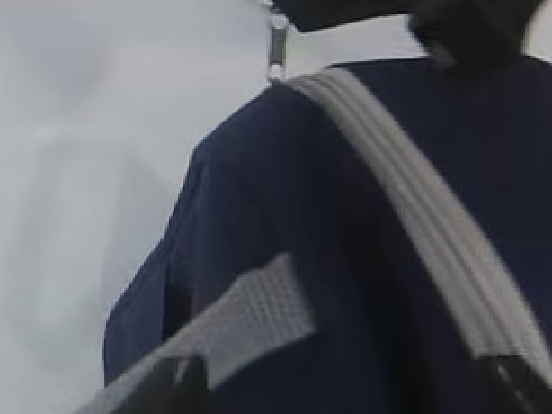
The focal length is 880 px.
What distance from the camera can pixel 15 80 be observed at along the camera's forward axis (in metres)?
0.465

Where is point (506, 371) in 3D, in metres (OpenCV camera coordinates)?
(0.028, 0.020, 0.108)

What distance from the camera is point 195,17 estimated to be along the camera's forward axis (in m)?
0.487

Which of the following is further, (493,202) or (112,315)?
(112,315)

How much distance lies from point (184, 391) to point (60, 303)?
32.0cm

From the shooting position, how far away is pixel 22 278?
1.371ft

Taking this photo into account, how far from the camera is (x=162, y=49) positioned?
1.563 ft

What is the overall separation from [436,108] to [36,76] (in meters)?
0.302

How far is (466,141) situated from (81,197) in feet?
0.870

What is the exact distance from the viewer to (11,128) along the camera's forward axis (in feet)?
1.483

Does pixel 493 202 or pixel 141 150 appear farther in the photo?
pixel 141 150

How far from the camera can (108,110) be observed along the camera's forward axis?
1.505 feet

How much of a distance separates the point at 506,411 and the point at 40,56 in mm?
414

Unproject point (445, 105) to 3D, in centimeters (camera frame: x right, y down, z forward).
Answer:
(4.2, -2.5, 21.6)

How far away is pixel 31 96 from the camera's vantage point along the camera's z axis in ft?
1.512

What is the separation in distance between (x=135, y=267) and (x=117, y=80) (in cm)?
10.7

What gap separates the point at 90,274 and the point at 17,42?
0.140 metres

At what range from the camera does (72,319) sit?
1.343ft

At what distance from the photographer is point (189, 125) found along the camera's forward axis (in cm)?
45.7

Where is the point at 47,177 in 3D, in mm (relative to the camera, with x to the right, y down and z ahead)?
(-111, -15, 441)
